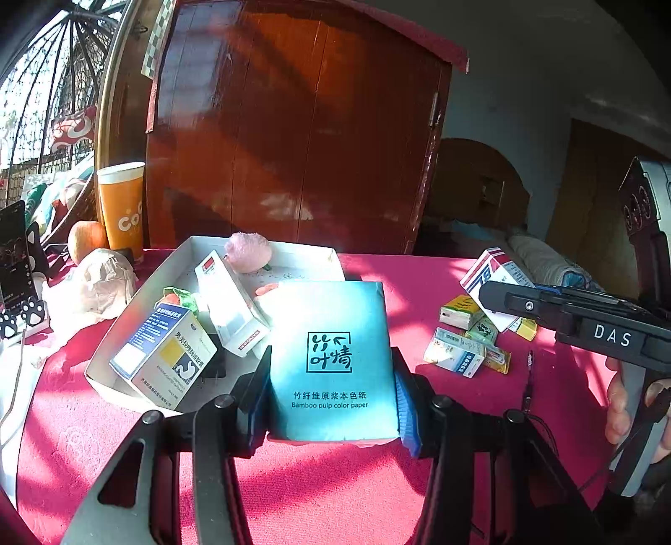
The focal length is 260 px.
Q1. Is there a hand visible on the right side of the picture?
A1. Yes, there is one.

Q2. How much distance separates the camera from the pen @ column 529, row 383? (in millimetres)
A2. Approximately 252 millimetres

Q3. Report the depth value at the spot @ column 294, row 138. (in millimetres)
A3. Approximately 382 millimetres

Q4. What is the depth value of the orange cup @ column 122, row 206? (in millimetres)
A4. Approximately 278 millimetres

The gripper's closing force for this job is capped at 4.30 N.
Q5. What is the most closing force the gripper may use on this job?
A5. The gripper may use at most 4.30 N of closing force.

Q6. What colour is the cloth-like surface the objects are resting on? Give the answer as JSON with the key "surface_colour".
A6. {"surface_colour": "pink"}

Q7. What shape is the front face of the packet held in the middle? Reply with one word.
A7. Rectangular

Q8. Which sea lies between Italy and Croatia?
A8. The Adriatic Sea lies between Italy and Croatia.

